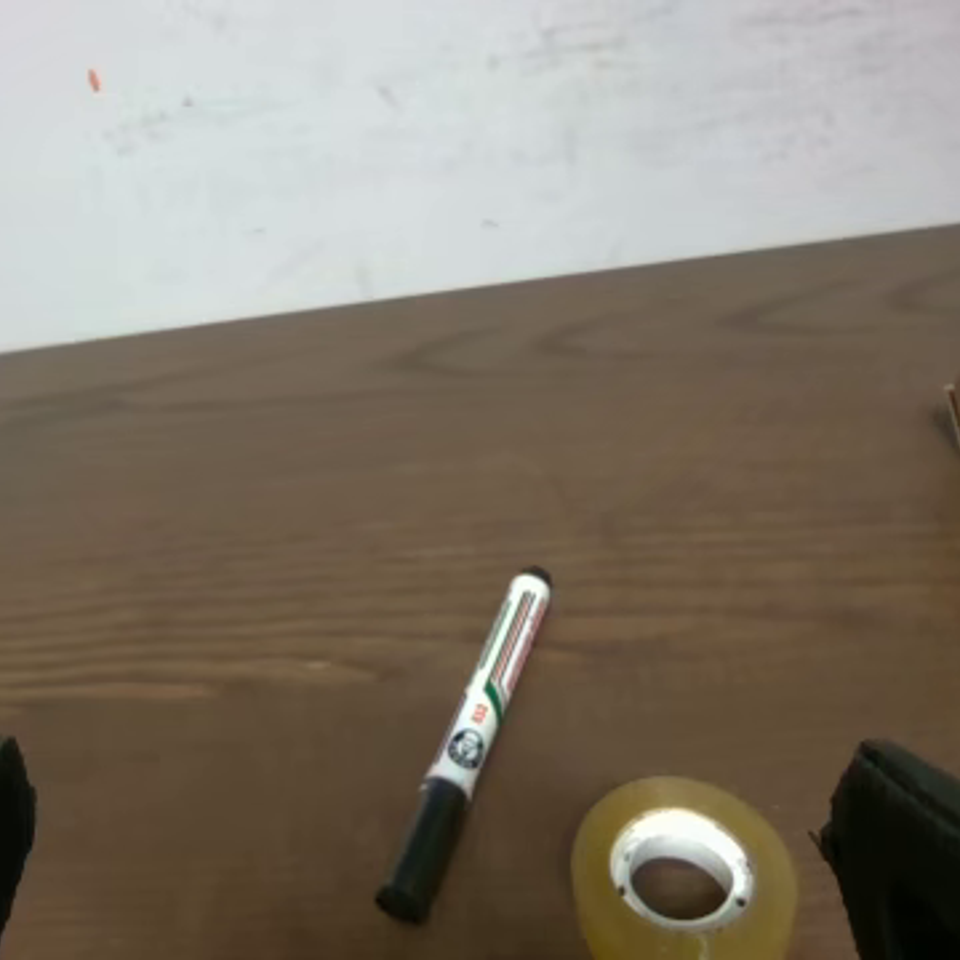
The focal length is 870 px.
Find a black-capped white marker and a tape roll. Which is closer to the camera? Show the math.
Black-capped white marker: pixel (449, 785), depth ~ 25.8 cm
Tape roll: pixel (668, 817), depth ~ 23.2 cm
Comparison: 23.2 < 25.8
Answer: tape roll
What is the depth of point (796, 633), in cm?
30.5
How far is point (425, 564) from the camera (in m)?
0.367
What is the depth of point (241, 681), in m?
0.326
